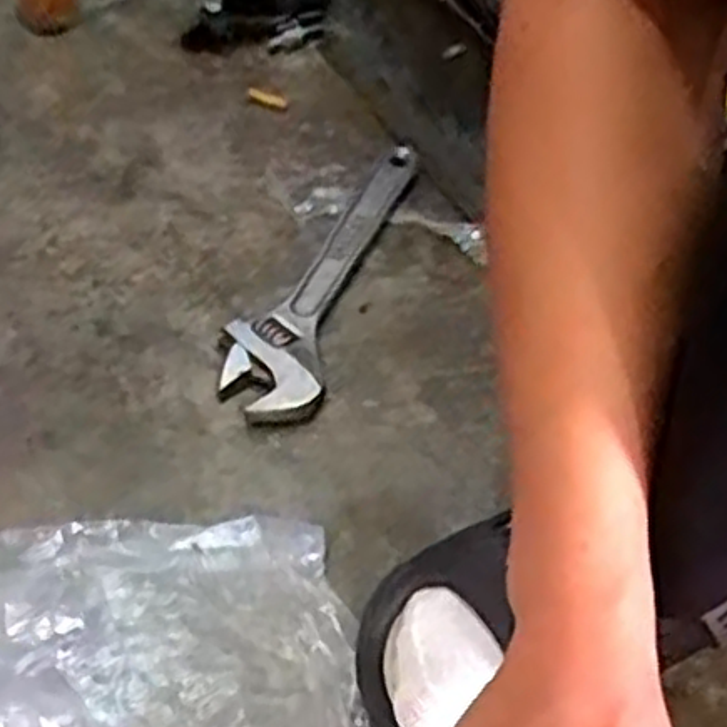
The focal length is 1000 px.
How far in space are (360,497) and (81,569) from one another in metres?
0.17

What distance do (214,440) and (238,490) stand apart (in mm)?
41

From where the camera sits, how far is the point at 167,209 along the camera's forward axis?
28.33 inches

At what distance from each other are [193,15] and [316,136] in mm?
187

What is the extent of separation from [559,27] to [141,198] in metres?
0.42

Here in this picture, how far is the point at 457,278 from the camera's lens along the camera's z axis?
0.72 meters

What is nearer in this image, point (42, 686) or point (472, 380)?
point (42, 686)

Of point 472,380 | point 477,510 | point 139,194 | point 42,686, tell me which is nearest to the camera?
point 42,686

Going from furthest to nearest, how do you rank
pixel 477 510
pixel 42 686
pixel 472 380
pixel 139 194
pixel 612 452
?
1. pixel 139 194
2. pixel 472 380
3. pixel 477 510
4. pixel 42 686
5. pixel 612 452

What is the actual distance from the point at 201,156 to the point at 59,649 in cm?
43.5

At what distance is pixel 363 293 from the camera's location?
69.6cm

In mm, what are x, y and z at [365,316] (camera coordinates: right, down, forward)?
(-1, -28, 680)

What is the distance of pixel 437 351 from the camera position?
0.67m

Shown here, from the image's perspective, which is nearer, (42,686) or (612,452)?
(612,452)

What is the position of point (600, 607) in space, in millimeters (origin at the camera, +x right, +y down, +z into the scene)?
(80, 83, 344)

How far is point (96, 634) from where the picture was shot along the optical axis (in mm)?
452

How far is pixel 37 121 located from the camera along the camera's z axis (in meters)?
0.77

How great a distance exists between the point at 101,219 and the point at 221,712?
1.264ft

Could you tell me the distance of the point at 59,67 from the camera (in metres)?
0.84

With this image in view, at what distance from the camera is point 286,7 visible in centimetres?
93.1

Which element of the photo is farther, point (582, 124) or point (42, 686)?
point (42, 686)

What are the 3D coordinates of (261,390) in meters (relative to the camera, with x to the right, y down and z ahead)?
(-0.062, 0.017, 0.610)

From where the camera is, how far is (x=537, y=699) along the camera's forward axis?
33.3cm
